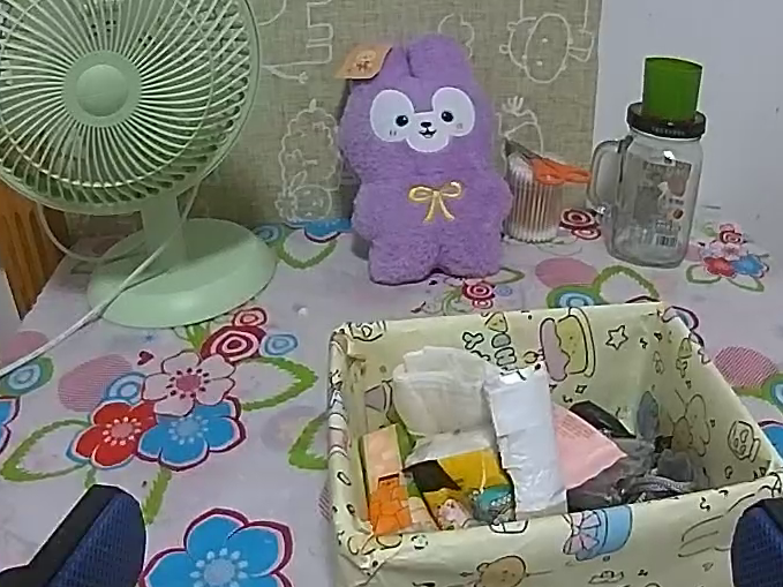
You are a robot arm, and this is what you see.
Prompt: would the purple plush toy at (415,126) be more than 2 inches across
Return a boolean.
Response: True

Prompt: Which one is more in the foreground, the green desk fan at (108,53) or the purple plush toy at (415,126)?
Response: The green desk fan is the nearer one.

